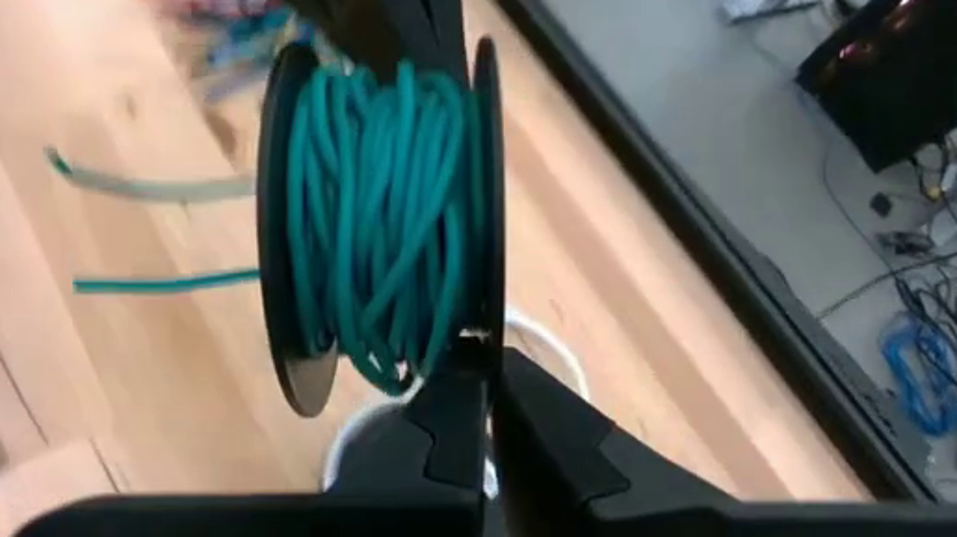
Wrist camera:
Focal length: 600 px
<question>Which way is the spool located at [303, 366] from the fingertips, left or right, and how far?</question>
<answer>Roughly 33 millimetres to the left.</answer>
